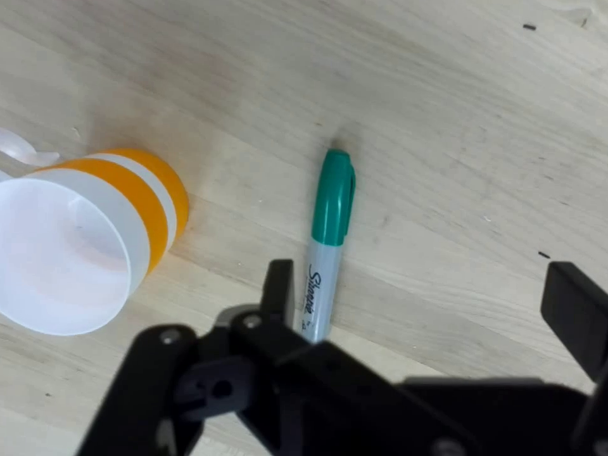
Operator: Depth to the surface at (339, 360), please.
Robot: 9.2 centimetres or so.
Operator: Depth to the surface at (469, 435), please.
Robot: 7.2 centimetres or so.
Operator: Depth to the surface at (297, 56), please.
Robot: 24.3 centimetres or so.
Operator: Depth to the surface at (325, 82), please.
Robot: 24.6 centimetres or so.
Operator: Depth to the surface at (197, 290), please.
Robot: 29.9 centimetres or so.
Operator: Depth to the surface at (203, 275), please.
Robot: 29.4 centimetres or so.
